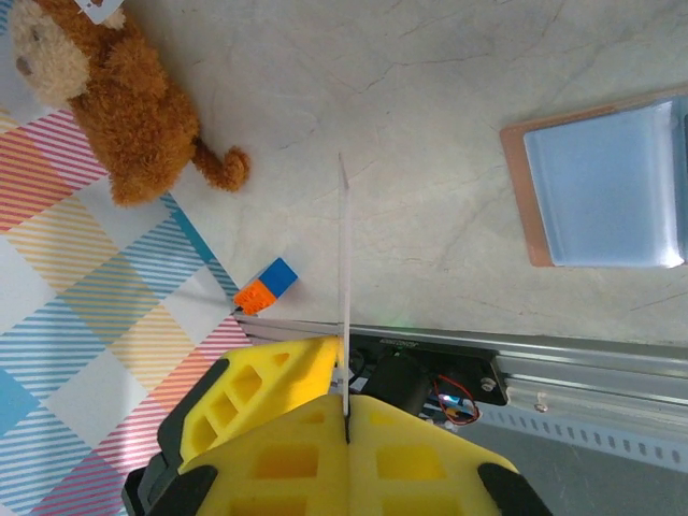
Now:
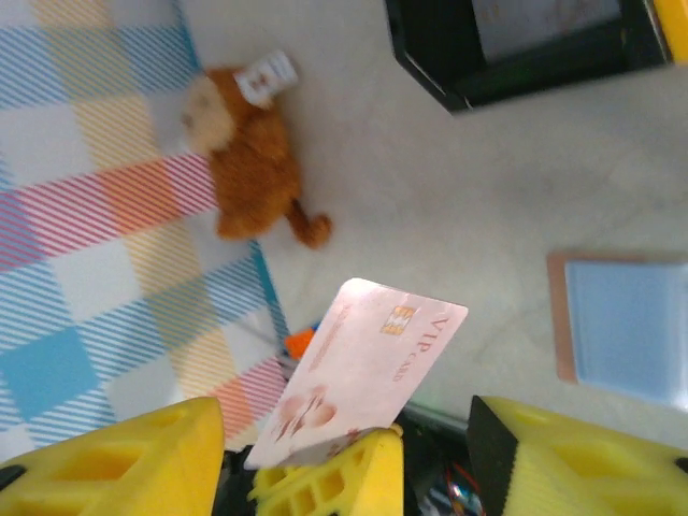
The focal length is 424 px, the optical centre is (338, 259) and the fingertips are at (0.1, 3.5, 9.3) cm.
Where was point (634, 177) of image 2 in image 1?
[591, 7]
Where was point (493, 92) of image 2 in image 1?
out of view
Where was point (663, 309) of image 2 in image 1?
[641, 159]
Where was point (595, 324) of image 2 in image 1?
[565, 196]
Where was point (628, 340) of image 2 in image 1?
[605, 205]
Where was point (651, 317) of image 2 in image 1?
[629, 172]
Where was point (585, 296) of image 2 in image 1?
[550, 167]
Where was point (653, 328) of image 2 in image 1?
[631, 184]
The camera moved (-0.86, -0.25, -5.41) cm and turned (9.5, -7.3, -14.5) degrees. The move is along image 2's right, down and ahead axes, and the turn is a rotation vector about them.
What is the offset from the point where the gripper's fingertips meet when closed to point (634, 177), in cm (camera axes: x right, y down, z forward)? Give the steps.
Same point in image 1: (591, 7)
Lens distortion: small
Corrected for the turn = (591, 7) rotated by (-9.5, 7.3, 14.5) degrees = (698, 152)
Shift in x = 698 − 634 = 64 px
Pixels from centre = 698 − 338 = 360 px
Depth = (focal length × move right − pixels from centre × move ahead) ÷ shift = (424 × (-0.86) − 360 × (-5.41)) ÷ 64 = (-364.64 − (-1947.6)) ÷ 64 = 1582.96 ÷ 64 = 24.7 cm
Right of the camera ≈ 17.5 cm
Down from the camera ≈ -4.8 cm
From the fingertips = (right, down, depth) − fingertips = (17.5, -4.8, 24.7) − (0.1, 3.5, 9.3) = (17.4, -8.3, 15.4) cm
If I closed now, would that point be between the fingertips? no
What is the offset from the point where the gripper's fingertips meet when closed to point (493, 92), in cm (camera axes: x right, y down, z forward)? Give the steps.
Same point in image 1: out of view, so can't triangulate
Estimated depth ≈ 25.3 cm
Right of the camera = (x − centre x) × depth ÷ focal length = (493 − 338) × 25.3 ÷ 424 = 9.2 cm
Down from the camera = (y − centre y) × depth ÷ focal length = (92 − 259) × 25.3 ÷ 424 = -10.0 cm
From the fingertips = (right, down, depth) − fingertips = (9.2, -10.0, 25.3) − (0.1, 3.5, 9.3) = (9.1, -13.5, 16.0) cm
If I closed now, would that point be between the fingertips? no
